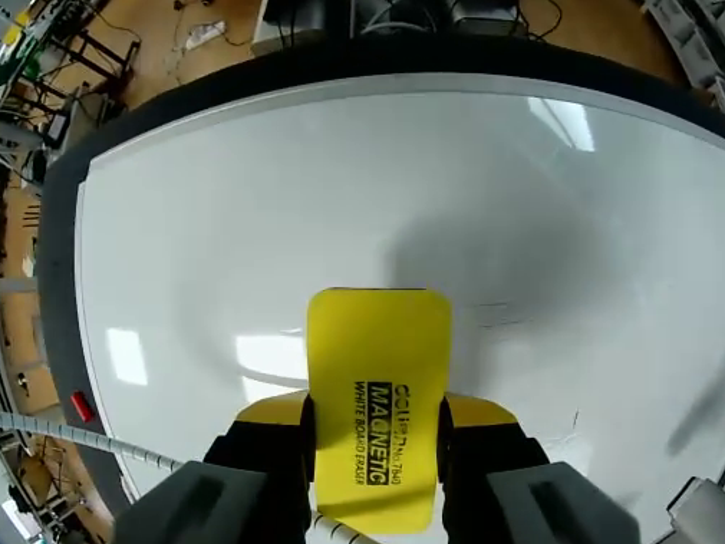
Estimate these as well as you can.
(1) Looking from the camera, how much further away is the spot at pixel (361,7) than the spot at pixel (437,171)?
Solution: about 45.7 cm
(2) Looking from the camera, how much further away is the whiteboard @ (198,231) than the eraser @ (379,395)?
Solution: about 9.9 cm
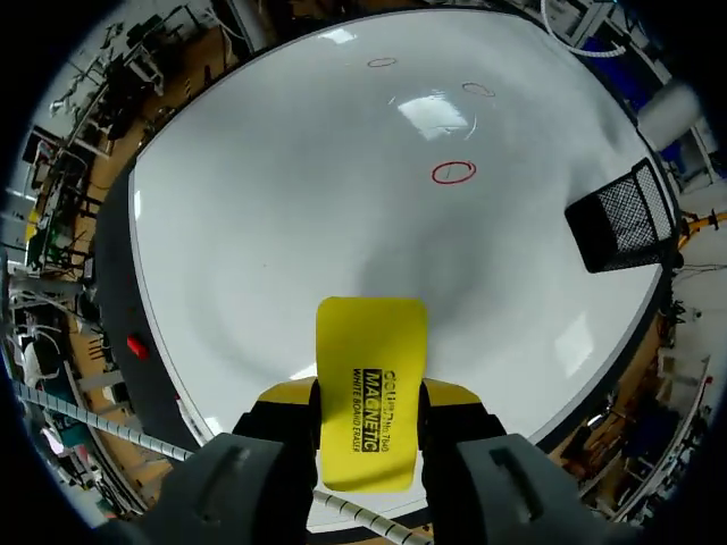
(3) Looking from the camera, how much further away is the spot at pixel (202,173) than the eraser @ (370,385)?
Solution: about 10.1 cm
